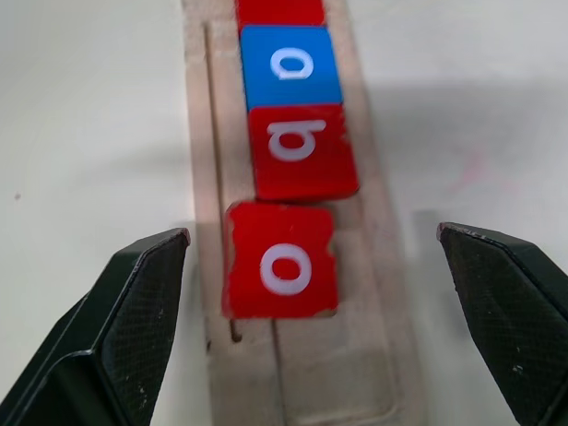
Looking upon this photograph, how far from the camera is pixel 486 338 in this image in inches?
3.22

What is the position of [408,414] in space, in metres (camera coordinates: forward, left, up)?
(0.102, -0.035, -0.057)

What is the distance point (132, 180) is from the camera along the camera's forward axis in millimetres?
114

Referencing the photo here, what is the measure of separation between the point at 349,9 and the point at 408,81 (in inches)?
1.43

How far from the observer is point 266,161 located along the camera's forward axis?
0.110 metres

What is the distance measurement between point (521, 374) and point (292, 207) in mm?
65

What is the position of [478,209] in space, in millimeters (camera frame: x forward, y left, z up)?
(124, -66, 1)

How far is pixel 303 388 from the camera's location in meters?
0.100

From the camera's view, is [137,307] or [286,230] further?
[286,230]

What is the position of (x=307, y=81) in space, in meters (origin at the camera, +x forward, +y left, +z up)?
(0.119, -0.008, 0.043)

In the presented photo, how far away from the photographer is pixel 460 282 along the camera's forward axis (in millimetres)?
92

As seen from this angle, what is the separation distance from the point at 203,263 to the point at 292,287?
0.029 metres

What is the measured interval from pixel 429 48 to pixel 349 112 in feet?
0.151

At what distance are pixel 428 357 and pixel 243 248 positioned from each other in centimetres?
6.3

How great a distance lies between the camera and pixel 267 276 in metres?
0.098

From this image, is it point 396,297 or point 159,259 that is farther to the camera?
point 396,297

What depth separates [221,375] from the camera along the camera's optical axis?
3.88 inches

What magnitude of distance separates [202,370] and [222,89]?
0.088 m

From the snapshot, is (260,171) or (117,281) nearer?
(117,281)

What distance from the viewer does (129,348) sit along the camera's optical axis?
65 mm

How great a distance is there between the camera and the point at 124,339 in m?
0.064
